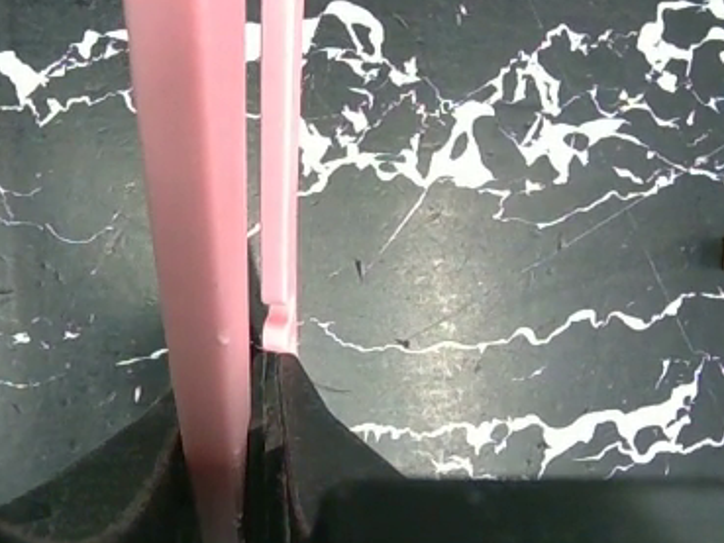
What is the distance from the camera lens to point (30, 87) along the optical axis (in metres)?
0.20

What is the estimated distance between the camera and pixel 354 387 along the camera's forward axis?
0.24m

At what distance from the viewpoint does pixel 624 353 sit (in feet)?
0.90

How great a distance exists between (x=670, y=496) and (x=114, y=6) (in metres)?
0.21

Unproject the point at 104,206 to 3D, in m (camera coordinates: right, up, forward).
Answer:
(-0.073, 0.018, 0.214)

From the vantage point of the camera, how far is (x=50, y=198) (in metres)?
0.21

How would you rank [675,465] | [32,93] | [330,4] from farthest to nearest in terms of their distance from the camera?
1. [675,465]
2. [330,4]
3. [32,93]

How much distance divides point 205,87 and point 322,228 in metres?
0.17

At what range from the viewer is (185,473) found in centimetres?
9.3

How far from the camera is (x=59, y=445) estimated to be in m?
0.21

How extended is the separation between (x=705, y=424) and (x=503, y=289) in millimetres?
95

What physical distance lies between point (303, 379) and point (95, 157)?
0.12 metres

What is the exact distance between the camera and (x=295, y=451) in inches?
3.59

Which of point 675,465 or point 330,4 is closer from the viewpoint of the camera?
point 330,4

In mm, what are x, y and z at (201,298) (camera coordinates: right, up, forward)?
(-16, -3, 74)

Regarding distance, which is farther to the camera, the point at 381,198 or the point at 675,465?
the point at 675,465

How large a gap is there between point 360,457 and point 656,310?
8.38 inches

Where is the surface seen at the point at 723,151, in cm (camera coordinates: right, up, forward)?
(12.6, 4.2, 28.5)

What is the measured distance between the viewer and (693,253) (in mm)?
283

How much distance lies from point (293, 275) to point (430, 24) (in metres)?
0.09

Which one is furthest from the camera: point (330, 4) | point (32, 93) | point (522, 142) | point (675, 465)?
point (675, 465)

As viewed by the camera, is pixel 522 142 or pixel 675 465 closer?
pixel 522 142

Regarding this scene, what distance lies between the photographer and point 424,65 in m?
0.24
